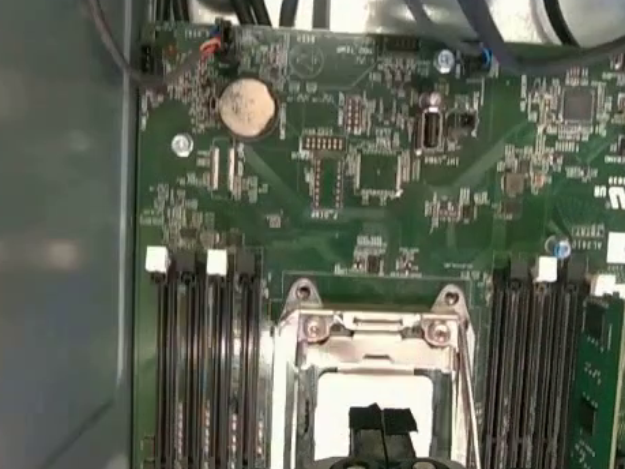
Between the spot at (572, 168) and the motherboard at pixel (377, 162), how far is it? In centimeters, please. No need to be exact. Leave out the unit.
8

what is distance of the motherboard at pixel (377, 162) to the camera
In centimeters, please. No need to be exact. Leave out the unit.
20

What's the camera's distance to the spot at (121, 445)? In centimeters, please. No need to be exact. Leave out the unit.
21

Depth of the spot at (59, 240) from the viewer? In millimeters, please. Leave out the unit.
155

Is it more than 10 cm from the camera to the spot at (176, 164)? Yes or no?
yes

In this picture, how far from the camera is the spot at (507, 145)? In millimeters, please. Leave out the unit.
199

